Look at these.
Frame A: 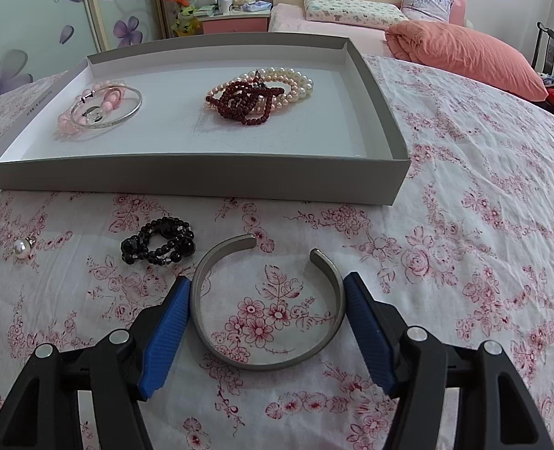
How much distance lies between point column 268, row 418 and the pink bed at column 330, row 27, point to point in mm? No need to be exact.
Around 1625 millimetres, point to point.
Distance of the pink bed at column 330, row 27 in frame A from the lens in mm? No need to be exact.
I'd say 1218 millimetres.
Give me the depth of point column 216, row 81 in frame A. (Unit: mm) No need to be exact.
Approximately 236 millimetres.
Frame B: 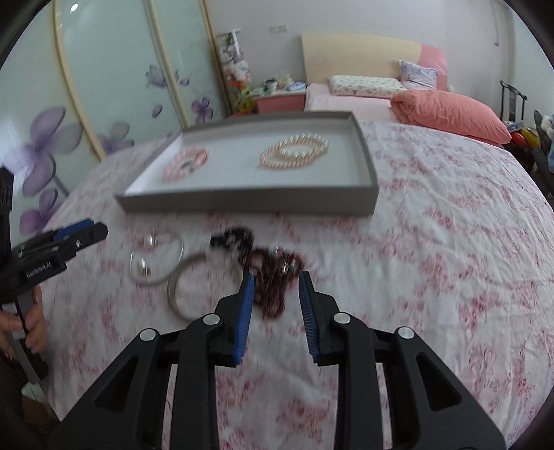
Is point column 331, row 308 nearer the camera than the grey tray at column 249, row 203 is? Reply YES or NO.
YES
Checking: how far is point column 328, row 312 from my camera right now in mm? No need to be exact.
The camera is 84 millimetres from point column 328, row 312.
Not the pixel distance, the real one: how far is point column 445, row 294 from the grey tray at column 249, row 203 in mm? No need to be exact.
Estimated: 189 millimetres.
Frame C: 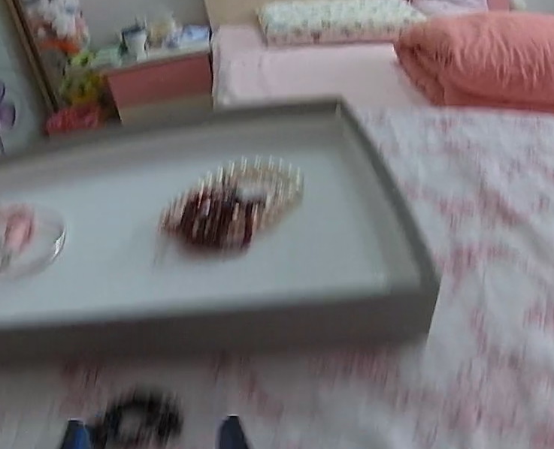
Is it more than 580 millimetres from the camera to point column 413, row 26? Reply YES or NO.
YES
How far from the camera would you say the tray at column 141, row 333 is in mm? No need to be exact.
It's about 178 millimetres away.
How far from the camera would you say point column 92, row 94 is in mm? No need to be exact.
Somewhere near 1970 millimetres.
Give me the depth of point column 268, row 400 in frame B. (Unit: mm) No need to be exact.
It's roughly 98 millimetres from the lens.
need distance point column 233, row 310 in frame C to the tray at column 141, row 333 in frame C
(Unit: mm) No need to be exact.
Approximately 40 millimetres.
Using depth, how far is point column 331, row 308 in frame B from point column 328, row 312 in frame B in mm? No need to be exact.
~3 millimetres
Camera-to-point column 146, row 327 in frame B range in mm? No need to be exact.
Its depth is about 140 millimetres.
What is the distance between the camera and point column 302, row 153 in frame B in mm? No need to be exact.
I'd say 269 millimetres.
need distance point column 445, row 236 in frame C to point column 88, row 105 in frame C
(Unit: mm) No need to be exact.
Just about 2044 millimetres.
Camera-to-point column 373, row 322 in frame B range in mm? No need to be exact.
Point column 373, row 322 in frame B sits about 123 millimetres away.
